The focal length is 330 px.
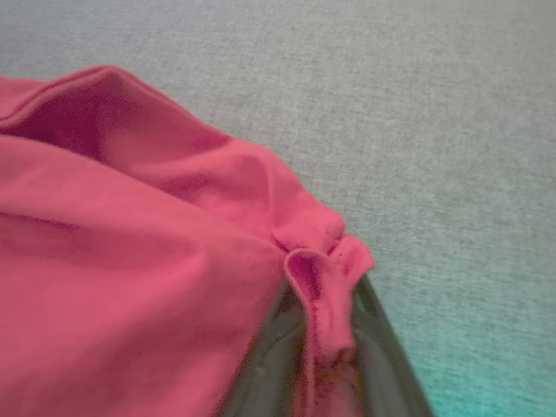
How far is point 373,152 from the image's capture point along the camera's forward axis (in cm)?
12.4

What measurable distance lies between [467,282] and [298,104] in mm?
97

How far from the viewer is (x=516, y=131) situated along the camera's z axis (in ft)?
0.404

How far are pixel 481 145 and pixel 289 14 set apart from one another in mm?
132

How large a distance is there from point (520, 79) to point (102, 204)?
172mm

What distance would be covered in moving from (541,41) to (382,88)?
0.314 feet

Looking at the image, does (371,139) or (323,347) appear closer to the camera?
(323,347)

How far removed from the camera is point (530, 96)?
5.26 inches

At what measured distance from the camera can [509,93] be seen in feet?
0.446

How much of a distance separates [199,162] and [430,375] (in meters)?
0.097

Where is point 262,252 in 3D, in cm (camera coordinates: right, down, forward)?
(-0.4, 1.3, 9.4)

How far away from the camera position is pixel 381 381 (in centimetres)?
5.9

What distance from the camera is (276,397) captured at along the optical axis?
59 millimetres

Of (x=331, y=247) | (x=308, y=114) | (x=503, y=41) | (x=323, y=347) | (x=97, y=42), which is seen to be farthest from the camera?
(x=97, y=42)

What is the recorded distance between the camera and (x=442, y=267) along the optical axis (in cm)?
9.6

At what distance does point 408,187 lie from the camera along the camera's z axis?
114mm

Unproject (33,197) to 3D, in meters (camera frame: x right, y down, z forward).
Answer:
(-0.064, -0.003, 0.095)

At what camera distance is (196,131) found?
0.399ft

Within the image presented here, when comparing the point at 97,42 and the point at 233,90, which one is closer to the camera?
the point at 233,90

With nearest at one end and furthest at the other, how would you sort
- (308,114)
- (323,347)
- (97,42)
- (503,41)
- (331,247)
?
(323,347), (331,247), (308,114), (503,41), (97,42)

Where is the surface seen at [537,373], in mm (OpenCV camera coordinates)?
(70, 44, 76)

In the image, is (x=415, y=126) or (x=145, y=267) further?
(x=415, y=126)

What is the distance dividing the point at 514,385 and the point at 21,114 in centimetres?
15.5
